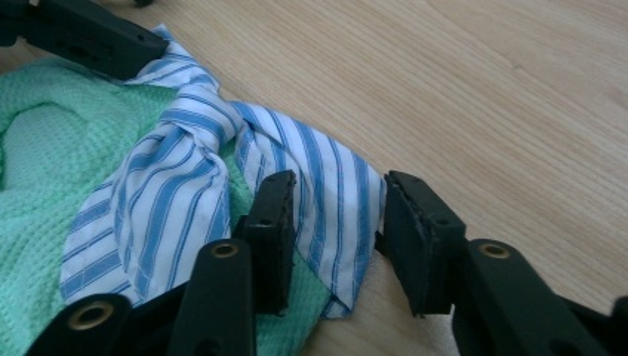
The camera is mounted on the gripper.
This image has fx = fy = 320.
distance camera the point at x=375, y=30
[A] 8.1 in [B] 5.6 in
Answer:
[B]
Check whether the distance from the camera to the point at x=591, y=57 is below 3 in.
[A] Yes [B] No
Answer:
[B]
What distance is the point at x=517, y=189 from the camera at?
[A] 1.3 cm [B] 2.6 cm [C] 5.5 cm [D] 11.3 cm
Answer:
[D]
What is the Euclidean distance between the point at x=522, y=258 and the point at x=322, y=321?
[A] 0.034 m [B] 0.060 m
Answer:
[B]
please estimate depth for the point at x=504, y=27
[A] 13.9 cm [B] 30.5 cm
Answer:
[A]
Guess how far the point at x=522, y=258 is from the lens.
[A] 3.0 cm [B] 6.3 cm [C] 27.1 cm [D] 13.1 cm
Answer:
[B]
